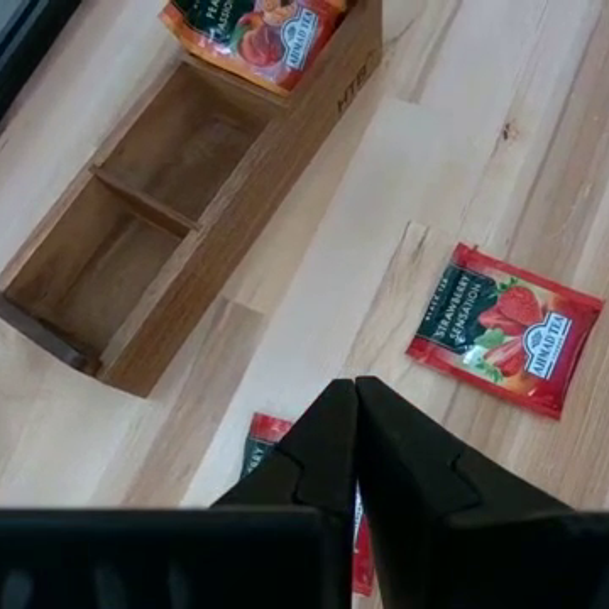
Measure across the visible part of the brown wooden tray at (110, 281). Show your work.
Real size ≈ 8.6 cm
Edge pixels: (134, 120), (271, 215)
Size in pixels = √((271 − 134)² + (215 − 120)²) = 167 px
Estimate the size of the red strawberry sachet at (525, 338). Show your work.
Real size ≈ 7.3 cm
Edge pixels: (432, 300), (577, 360)
Size in pixels = √((577 − 432)² + (360 − 300)²) = 157 px
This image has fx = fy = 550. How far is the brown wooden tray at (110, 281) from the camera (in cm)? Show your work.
Depth = focal length × real size ÷ size in pixels = 550 × 8.6 ÷ 167 = 28.3 cm
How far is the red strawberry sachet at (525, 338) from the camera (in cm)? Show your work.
Depth = focal length × real size ÷ size in pixels = 550 × 7.3 ÷ 157 = 25.6 cm
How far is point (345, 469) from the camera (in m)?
0.069
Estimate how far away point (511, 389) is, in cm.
25.8
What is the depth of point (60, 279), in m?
0.289
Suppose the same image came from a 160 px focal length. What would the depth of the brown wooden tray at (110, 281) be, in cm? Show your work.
Depth = focal length × real size ÷ size in pixels = 160 × 8.6 ÷ 167 = 8.2 cm
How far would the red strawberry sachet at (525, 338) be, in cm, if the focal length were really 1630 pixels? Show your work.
Depth = focal length × real size ÷ size in pixels = 1630 × 7.3 ÷ 157 = 75.8 cm
